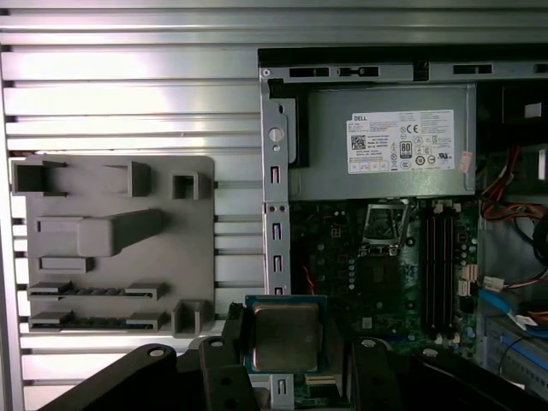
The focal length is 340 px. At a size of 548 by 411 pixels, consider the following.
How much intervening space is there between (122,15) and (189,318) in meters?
0.35

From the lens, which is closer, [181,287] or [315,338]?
[315,338]

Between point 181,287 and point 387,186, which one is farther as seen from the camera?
point 181,287

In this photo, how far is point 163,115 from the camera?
0.39m

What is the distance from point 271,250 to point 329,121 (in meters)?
0.10

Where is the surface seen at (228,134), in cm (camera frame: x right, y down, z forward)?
(-5.3, -8.8, 39.5)

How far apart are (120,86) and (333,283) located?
1.103ft

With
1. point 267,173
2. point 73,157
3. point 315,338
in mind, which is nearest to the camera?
point 315,338

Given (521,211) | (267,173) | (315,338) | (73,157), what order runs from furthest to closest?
(73,157)
(521,211)
(267,173)
(315,338)

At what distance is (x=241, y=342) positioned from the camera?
12.0 centimetres

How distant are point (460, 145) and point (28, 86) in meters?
0.46

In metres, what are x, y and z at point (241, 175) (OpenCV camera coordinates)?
(-0.038, -0.040, 0.398)

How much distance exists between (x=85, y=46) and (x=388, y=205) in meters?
0.39

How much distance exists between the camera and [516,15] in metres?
0.39

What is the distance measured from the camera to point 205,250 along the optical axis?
0.40 m

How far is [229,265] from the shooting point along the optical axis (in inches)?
15.91

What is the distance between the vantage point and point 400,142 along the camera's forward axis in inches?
9.48

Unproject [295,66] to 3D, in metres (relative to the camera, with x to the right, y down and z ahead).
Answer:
(0.015, -0.096, 0.226)

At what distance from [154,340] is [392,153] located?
0.33 meters

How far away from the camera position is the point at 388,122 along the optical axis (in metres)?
0.24

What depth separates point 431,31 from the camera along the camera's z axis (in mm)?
391

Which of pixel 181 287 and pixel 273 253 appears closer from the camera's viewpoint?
pixel 273 253

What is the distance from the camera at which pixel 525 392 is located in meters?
0.08
